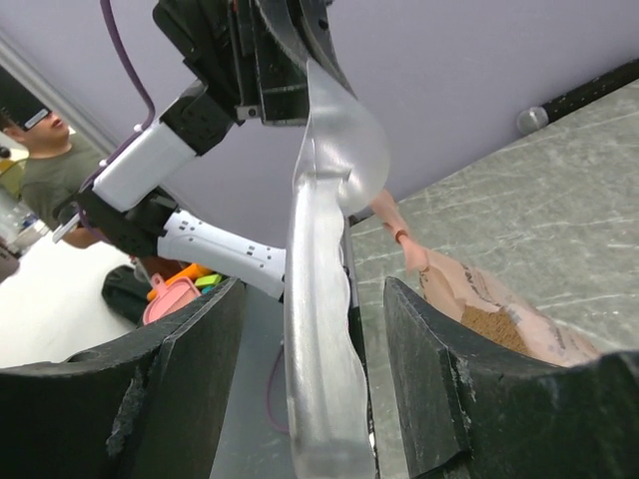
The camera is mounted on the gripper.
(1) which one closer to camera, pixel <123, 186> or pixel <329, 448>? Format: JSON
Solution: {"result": "pixel <329, 448>"}
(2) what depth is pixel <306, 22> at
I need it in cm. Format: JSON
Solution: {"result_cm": 25.7}
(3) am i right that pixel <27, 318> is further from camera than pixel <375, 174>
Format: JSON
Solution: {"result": true}
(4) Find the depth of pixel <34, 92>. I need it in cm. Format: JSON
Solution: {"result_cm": 68.8}
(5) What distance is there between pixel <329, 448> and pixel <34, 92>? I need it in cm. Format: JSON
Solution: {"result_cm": 84.6}
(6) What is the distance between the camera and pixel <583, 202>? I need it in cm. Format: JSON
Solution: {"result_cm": 57.4}
